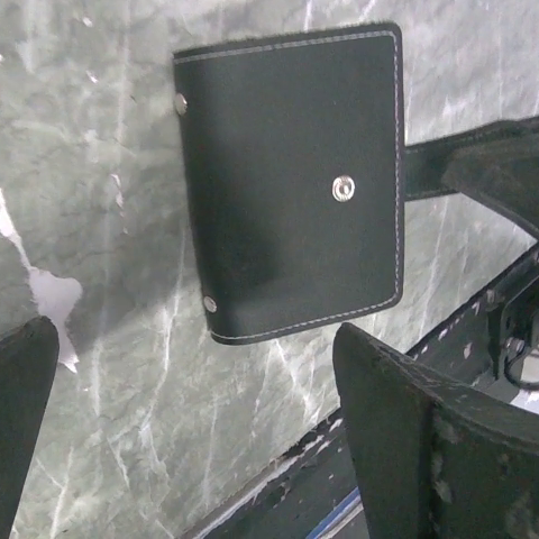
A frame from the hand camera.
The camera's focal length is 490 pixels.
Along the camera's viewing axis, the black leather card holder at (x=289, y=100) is 6.2 inches out.
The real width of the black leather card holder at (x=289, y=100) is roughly 3.0 inches.
